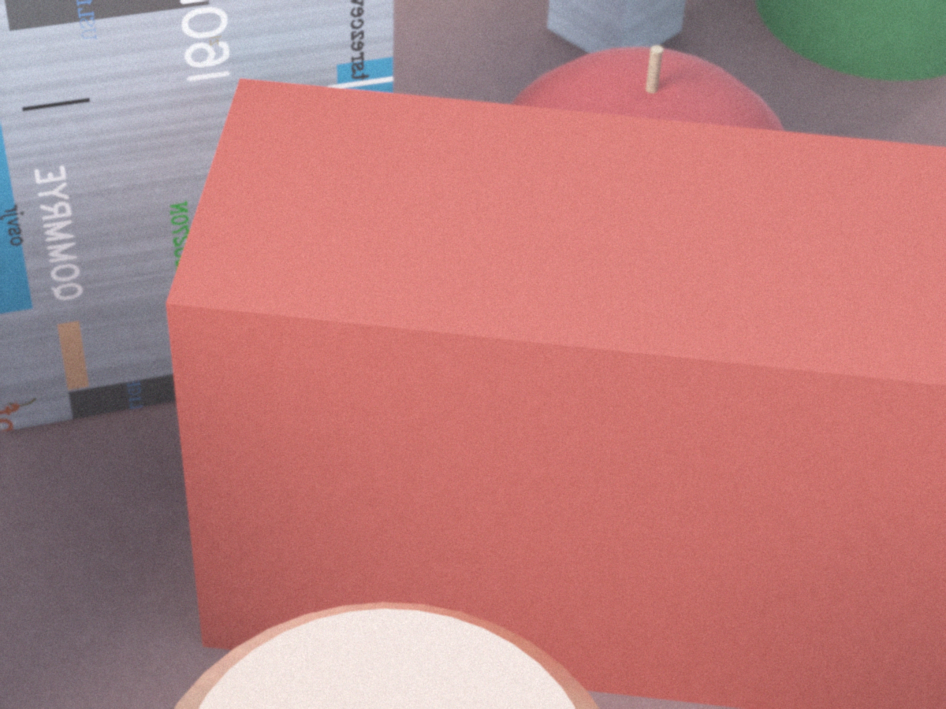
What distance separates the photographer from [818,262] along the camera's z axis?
328 millimetres

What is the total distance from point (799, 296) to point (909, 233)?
27 millimetres

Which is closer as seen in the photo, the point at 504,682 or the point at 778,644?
the point at 504,682

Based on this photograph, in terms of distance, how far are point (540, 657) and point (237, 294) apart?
0.116 meters

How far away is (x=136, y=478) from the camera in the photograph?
1.351 feet

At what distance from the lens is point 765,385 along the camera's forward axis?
31.4 cm

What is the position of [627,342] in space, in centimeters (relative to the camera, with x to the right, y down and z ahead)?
(2.5, -0.2, 31.3)

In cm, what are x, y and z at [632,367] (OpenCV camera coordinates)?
(2.6, 0.2, 31.4)

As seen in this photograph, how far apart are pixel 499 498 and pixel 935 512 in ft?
0.244

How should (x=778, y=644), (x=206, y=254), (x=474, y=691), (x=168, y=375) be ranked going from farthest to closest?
(x=168, y=375) → (x=778, y=644) → (x=206, y=254) → (x=474, y=691)

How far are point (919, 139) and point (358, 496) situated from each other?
0.223m

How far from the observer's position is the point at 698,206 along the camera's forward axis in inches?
13.29

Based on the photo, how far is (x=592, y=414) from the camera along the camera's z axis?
32.3cm

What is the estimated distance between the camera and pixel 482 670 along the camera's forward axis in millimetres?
217

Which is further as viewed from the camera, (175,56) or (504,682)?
(175,56)

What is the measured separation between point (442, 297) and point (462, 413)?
2.1 centimetres

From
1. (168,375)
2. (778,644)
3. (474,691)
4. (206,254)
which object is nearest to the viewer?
(474,691)

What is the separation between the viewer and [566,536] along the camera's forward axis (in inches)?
13.61

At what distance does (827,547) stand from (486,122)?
9.7 centimetres

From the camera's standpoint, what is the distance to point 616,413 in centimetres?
32.2

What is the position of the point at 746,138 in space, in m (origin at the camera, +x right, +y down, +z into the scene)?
(0.049, -0.039, 0.351)

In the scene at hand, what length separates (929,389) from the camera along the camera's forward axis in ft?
1.017
